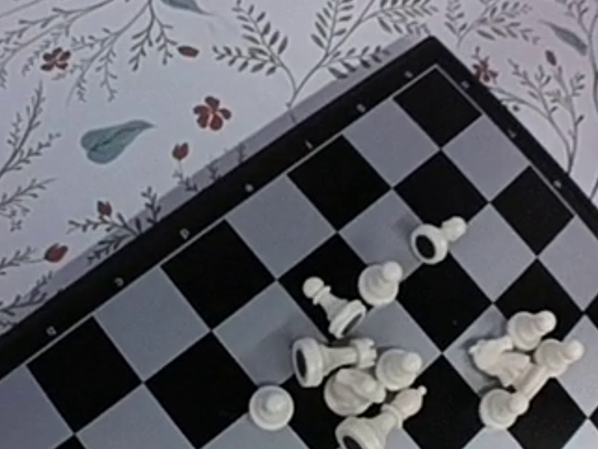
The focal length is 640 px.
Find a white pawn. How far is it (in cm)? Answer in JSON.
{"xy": [345, 313], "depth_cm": 22.3}
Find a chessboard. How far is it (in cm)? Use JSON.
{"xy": [99, 420], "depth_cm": 21.8}
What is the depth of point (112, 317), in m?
0.231
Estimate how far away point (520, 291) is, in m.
0.247
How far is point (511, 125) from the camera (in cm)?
27.6
